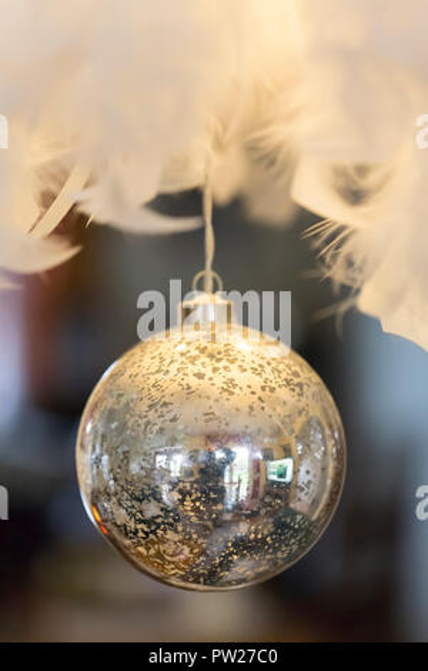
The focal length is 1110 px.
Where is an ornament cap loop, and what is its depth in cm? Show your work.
Pixel: (206, 310)
Edge pixels: (179, 309), (234, 310)
Apparent size = sqrt((234 - 179)**2 + (310 - 309)**2) = 55 px
Real size ~ 1.7 cm
Depth = focal length * real size / apparent size = 1110 * 1.7 / 55 = 34.3 cm
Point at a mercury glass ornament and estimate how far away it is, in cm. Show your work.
Pixel: (211, 457)
Edge pixels: (117, 363), (306, 551)
Apparent size = sqrt((306 - 117)**2 + (551 - 363)**2) = 267 px
Real size ~ 7.5 cm
Depth = focal length * real size / apparent size = 1110 * 7.5 / 267 = 31.2 cm
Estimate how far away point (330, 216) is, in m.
0.389
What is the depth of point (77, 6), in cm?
37.7
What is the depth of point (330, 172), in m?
0.385
